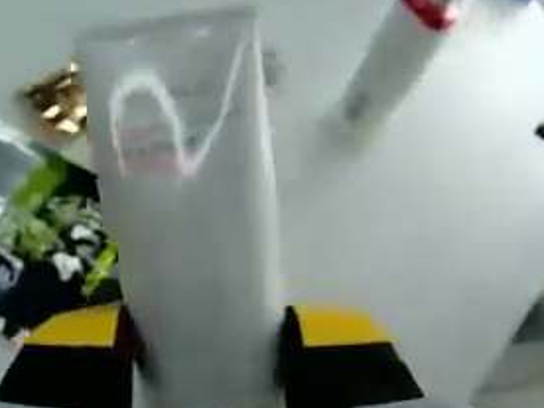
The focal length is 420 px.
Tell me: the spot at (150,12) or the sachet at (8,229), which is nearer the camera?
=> sachet at (8,229)
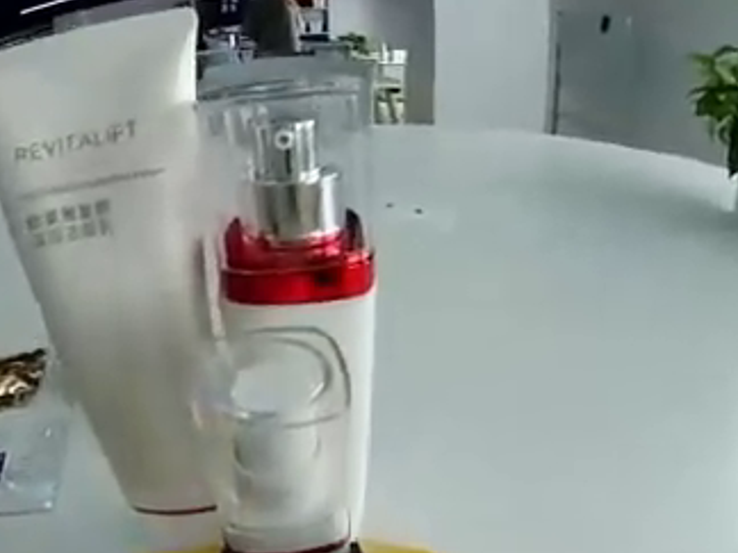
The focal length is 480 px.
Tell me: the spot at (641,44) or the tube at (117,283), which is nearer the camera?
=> tube at (117,283)
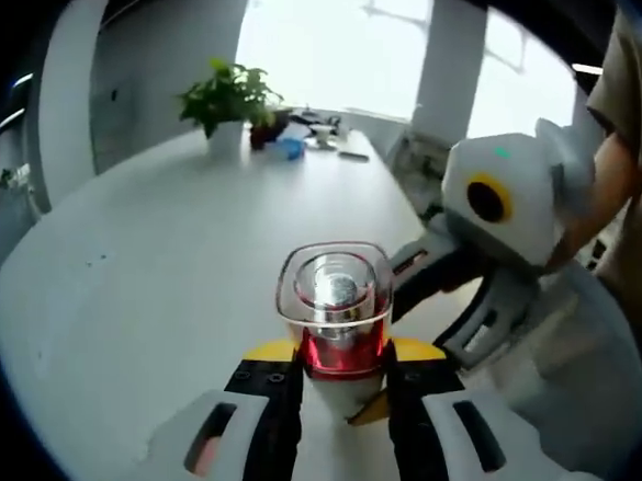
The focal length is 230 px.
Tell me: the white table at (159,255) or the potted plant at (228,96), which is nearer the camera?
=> white table
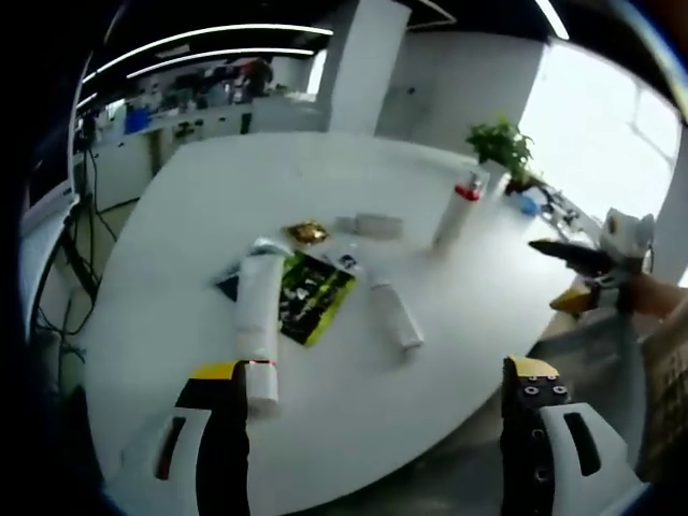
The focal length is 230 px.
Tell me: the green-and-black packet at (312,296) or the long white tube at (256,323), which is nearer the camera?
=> long white tube
